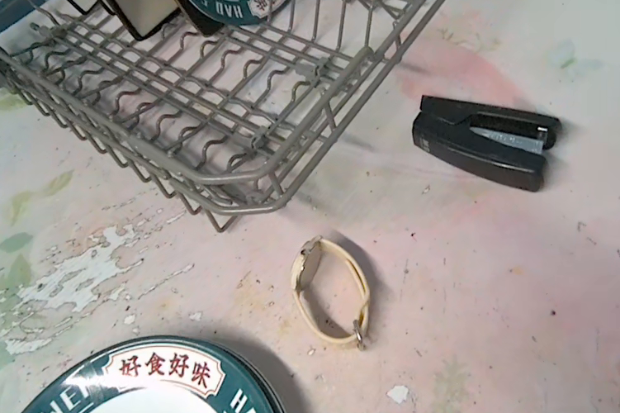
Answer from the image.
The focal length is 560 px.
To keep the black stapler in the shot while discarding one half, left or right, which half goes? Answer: left
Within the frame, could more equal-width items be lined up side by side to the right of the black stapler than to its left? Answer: no
